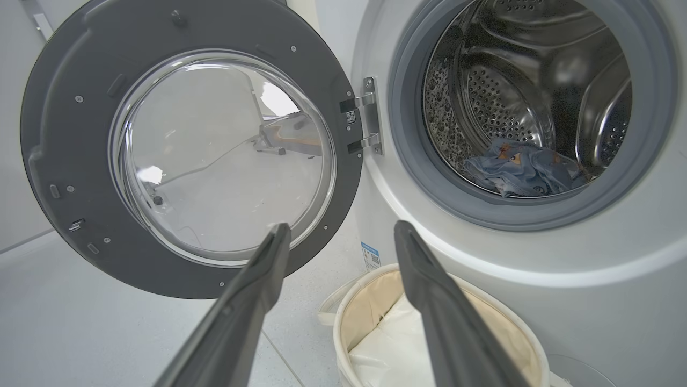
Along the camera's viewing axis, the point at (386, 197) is 55.4 cm out.
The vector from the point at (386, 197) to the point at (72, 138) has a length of 48.5 cm.
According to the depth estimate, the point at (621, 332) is 30.4 cm from the camera.
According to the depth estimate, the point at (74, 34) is 26.4 cm from the camera.
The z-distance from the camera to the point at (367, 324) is 51.6 cm.
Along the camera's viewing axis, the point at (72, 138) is 28.8 cm out.
